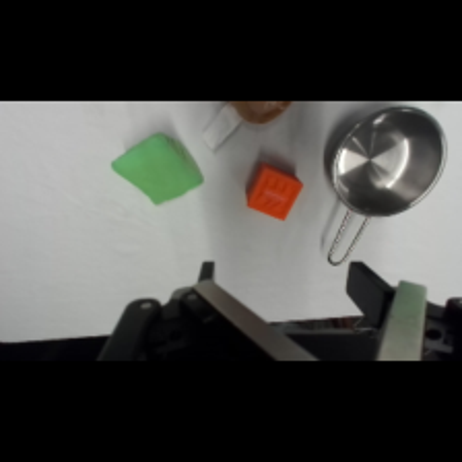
Query: Someone faces the lens and wants the grass-green block near x=157, y=168. Starting from the red cube near x=273, y=190, which way should they reach, their left or right?
Result: Right.
Query: A curtain drawn across the picture starting from the left side would cover which first, the red cube near x=273, y=190 or the grass-green block near x=157, y=168?
Result: The grass-green block.
